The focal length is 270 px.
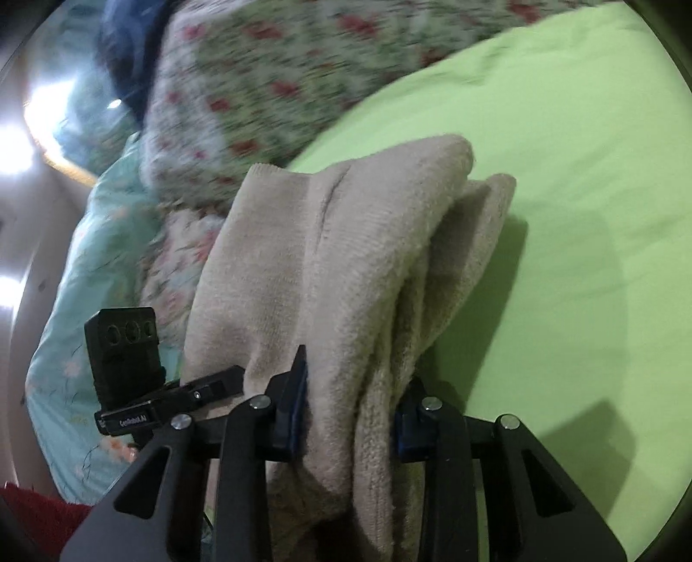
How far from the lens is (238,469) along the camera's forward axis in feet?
0.170

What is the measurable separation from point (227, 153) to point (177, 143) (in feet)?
0.456

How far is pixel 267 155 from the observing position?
1.412ft

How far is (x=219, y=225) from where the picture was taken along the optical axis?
63.2 centimetres

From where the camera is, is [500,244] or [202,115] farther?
[202,115]

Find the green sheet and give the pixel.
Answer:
(584, 173)

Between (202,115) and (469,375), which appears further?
(202,115)

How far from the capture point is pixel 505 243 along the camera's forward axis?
0.450 feet

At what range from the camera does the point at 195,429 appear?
6.7 centimetres

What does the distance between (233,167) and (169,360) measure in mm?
593

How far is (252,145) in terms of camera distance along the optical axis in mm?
399

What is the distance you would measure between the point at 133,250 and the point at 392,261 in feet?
2.638

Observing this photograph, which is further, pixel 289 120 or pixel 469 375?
pixel 289 120

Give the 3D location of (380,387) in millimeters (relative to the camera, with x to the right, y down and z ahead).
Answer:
(12, 32, 80)

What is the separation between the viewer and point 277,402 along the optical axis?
0.264 feet

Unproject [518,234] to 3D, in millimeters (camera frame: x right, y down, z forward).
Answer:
(103, -31, 132)

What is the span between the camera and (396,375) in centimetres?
8.6

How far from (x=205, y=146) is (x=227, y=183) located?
0.451ft
